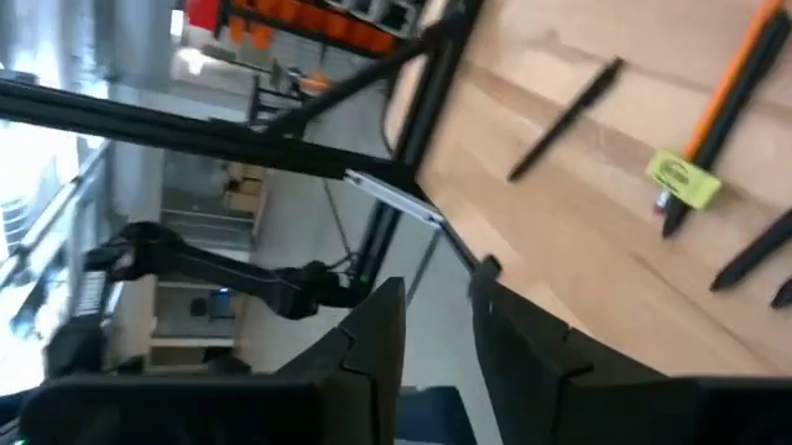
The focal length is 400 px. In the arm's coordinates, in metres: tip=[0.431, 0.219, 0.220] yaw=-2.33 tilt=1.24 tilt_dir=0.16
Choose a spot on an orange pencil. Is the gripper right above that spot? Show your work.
Orange pencil: at (722, 93)
Spot straight below the gripper: right of the picture
Offset right in the picture ≈ -0.021 m
Offset up in the picture ≈ 0.130 m
Picture right, in the arm's axes = (cos(yaw), sin(yaw)) = (cos(-2.33), sin(-2.33)) = (-0.688, -0.725)
Picture up, in the arm's axes = (-sin(yaw), cos(yaw)) = (0.725, -0.688)
Move = offset right × picture right + offset up × picture up = -0.021 × (-0.688, -0.725) + 0.130 × (0.725, -0.688) = (0.109, -0.074) m
Target = tip + move = (0.431, 0.219) + (0.109, -0.074) = (0.540, 0.145) m
Length of the move = √(0.109² + (-0.074)²) = 0.132 m
Lined up (within 0.02 m)? 0.132 ≥ 0.02, so no
